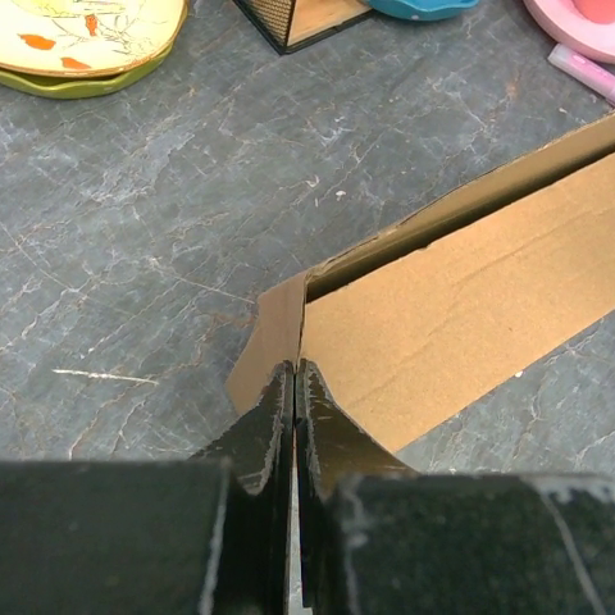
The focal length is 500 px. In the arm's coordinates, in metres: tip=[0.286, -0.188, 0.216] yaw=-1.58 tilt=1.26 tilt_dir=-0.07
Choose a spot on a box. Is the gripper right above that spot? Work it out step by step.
Box: pixel (427, 314)
Where the gripper would land: (247, 446)
Error right in the picture ≈ 0.050 m
Error up in the picture ≈ 0.026 m
Picture right, in the arm's axes = (cos(yaw), sin(yaw)) = (cos(-1.58), sin(-1.58)) = (-0.009, -1.000)
Picture up, in the arm's axes = (-sin(yaw), cos(yaw)) = (1.000, -0.009)
Move = error right × picture right + error up × picture up = 0.050 × (-0.009, -1.000) + 0.026 × (1.000, -0.009) = (0.026, -0.050) m
Target = tip + move = (0.286, -0.188) + (0.026, -0.050) = (0.312, -0.238) m
Distance to move = √(0.026² + (-0.050)²) = 0.056 m
Lined up (within 0.02 m)? 0.056 ≥ 0.02, so no
